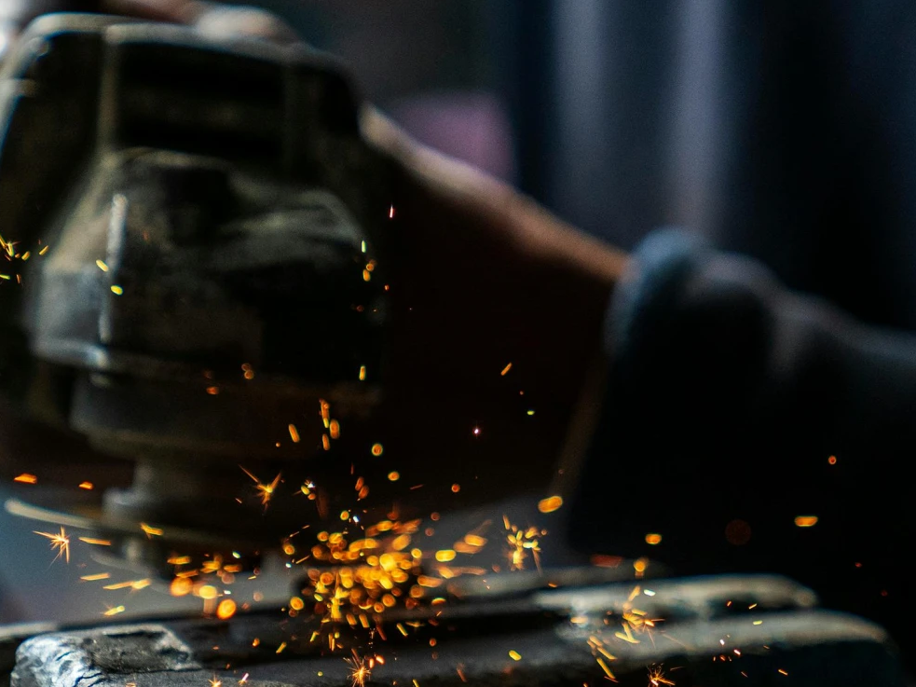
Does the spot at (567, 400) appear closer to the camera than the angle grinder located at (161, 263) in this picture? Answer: nope
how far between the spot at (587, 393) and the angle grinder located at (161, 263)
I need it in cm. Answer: It comes to 20.3 centimetres.
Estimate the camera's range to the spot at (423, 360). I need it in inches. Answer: About 20.1 inches from the camera.
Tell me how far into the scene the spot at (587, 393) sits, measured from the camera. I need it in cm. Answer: Close to 55.6 centimetres.
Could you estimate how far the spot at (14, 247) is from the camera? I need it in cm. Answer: The spot at (14, 247) sits about 40.2 centimetres away.
